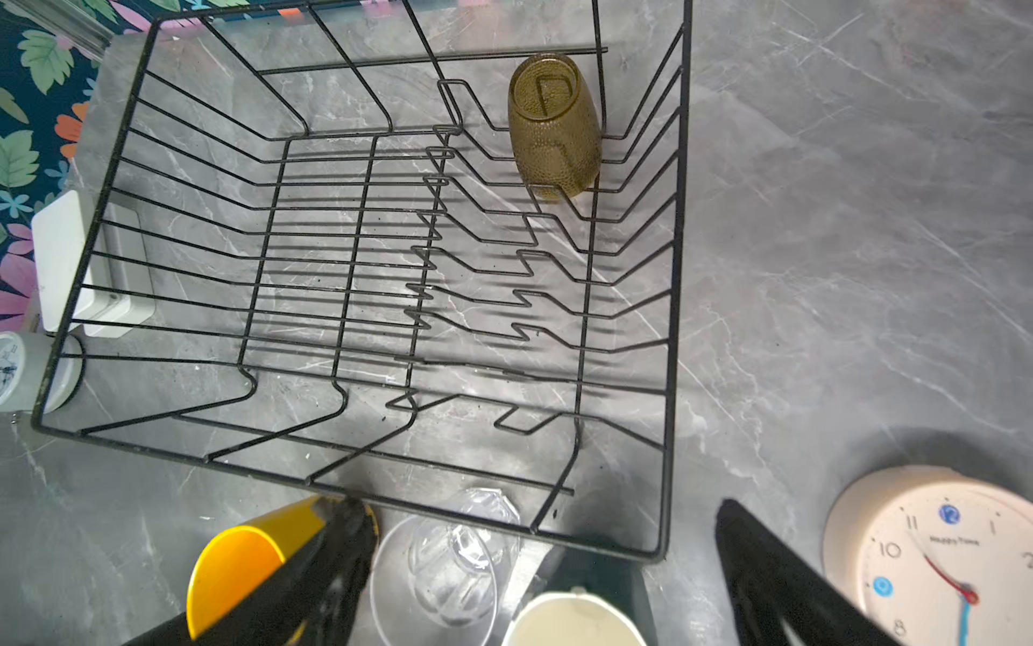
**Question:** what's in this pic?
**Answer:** A black wire dish rack holding one brownish glass sits on a grey marbled surface, with a yellow cup, clear glassware, a white-rimmed cup and clocks around it.

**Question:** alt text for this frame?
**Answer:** Wire dish rack on a grey marbled surface, with cups along the near edge and a round clock at the lower right.

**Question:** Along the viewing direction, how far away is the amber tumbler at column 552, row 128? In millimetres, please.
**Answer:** 239 millimetres

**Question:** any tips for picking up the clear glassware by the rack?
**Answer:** Treat it as fragile: close the gripper slowly with light force, and avoid knocking the neighbouring cups or the rack wires.

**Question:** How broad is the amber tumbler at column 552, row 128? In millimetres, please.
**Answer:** 62 millimetres

